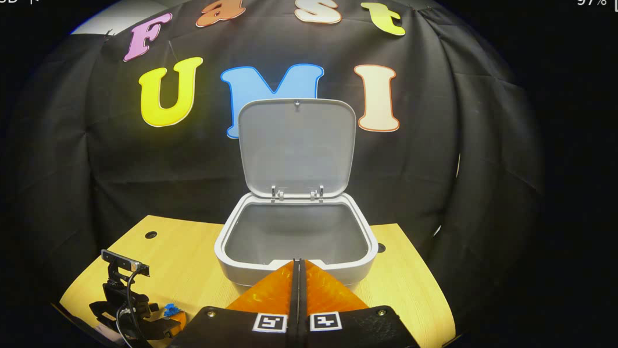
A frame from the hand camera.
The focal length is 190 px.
Q1. Estimate how far from the lens the spot at x=324, y=245 is. Report lengths in inches. Tell me briefly.
A1. Roughly 15.0 inches.

Q2. what is distance of the spot at x=368, y=89 to the camera
Report lengths in inches. Tell me briefly.
A2. Around 22.7 inches.

Q3. Check whether the distance from the camera to the bin seen at x=294, y=243 exceeds 8 inches. Return a boolean.
A3. true

Q4. How far into the scene is the spot at x=168, y=242, counting from the camera? Report lengths in inches. Answer in a sentence.
A4. The depth is 17.8 inches.

Q5. Which sits in front relative to the camera, the spot at x=181, y=69 or the spot at x=414, y=125? Tell me briefly.
A5. the spot at x=181, y=69

Q6. How far away does the spot at x=286, y=65 sit from the point where this was shot? Report lengths in inches. Answer in a sentence.
A6. I'd say 20.6 inches.

